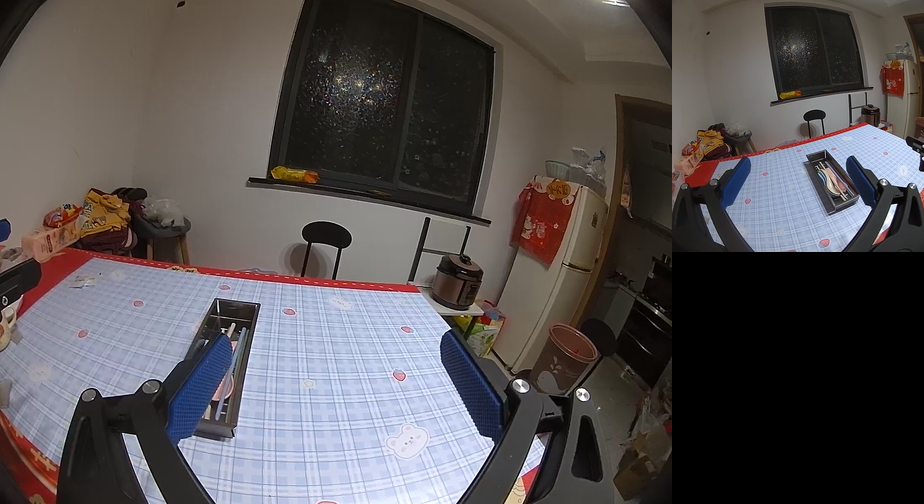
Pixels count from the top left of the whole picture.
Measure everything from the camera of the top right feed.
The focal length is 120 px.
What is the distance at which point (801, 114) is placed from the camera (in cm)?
144.7

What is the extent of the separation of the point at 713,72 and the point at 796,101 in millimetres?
1107

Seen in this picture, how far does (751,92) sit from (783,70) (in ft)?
1.536

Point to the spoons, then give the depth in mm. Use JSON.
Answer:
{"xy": [828, 179], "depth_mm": 365}

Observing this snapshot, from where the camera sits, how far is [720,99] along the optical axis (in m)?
1.159

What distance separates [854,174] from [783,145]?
1428 mm

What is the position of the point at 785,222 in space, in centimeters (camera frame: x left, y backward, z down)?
(3.6, -25.7, 27.5)

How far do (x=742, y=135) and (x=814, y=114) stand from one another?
0.791 metres

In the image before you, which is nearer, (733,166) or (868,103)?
(733,166)

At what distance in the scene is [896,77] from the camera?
4.080 ft

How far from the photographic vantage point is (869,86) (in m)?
1.593

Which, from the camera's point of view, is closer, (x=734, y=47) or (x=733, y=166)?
(x=733, y=166)

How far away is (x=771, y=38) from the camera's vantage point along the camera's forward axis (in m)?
1.175

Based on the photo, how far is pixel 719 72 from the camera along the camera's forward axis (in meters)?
1.071

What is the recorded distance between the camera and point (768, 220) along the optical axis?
0.264 meters

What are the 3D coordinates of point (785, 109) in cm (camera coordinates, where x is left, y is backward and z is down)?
(14.9, -138.8, -18.7)

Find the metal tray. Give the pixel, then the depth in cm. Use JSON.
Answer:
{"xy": [843, 205], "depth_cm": 26.5}

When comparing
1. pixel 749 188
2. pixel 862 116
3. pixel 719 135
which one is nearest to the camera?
pixel 749 188

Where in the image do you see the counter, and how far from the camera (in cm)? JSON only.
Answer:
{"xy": [779, 194], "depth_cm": 36.9}

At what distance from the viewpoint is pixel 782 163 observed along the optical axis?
0.550 m
